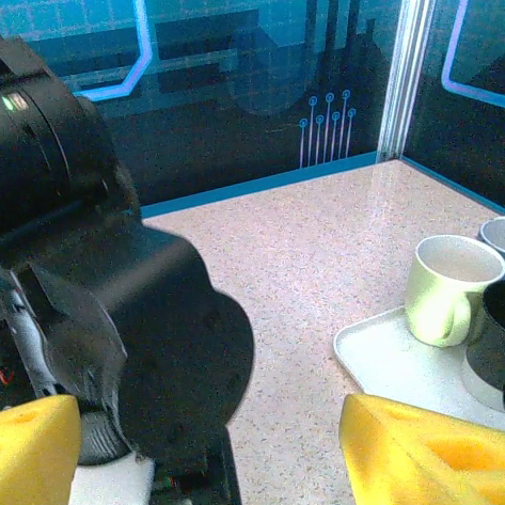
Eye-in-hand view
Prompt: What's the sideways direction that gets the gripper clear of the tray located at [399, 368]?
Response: left

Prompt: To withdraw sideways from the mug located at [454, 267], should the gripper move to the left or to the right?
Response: left

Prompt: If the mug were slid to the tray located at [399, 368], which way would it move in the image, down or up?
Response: down

